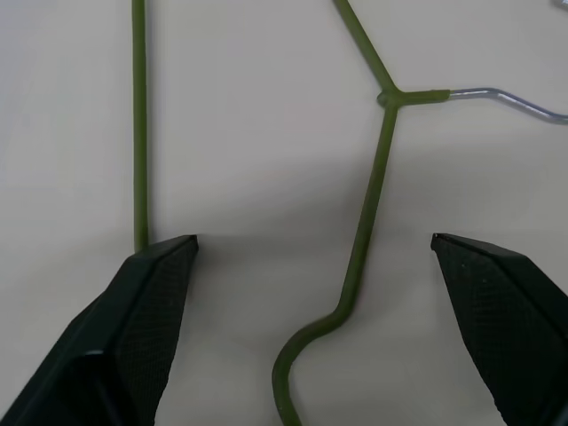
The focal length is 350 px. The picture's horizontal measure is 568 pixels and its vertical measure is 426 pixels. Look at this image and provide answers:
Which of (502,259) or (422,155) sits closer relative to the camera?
(502,259)

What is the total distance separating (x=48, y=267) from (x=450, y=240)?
0.111m

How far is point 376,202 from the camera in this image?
0.105 metres

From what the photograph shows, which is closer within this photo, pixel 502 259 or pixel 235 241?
pixel 502 259

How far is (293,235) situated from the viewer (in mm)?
103

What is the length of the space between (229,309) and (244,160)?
44mm

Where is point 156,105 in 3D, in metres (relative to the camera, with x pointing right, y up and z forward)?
(-0.038, 0.033, 0.107)

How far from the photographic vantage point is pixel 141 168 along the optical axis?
0.102m

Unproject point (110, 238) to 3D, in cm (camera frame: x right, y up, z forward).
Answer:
(-4.9, -0.7, 10.0)

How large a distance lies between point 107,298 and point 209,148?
0.056m

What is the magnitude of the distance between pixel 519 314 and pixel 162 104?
0.345 feet

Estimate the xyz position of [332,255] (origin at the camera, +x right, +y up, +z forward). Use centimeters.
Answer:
(1.5, -1.2, 10.2)

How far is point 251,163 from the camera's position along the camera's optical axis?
0.107 m

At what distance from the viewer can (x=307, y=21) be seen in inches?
4.49

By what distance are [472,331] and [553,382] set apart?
1.9cm

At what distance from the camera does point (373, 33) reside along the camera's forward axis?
0.369ft

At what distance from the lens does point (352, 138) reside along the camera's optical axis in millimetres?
110

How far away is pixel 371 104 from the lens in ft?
0.369

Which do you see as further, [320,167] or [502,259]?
[320,167]

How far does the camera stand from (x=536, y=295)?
6.3cm
